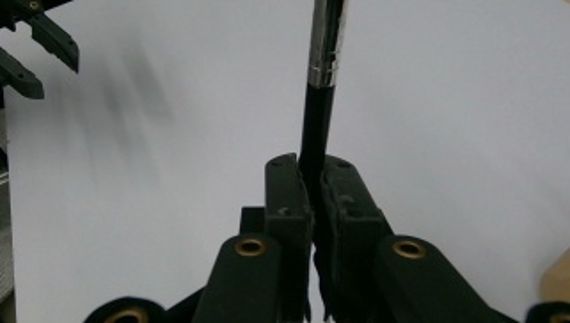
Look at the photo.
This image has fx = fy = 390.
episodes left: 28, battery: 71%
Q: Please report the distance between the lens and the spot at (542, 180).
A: 25.2 cm
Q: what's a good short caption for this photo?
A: robot gripper over a white table
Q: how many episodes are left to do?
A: there are 28 episodes left.
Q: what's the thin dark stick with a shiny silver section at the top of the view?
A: it looks like a brush or pen held upright in the jaws.
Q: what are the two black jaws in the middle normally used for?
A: they're used for gripping and holding objects.
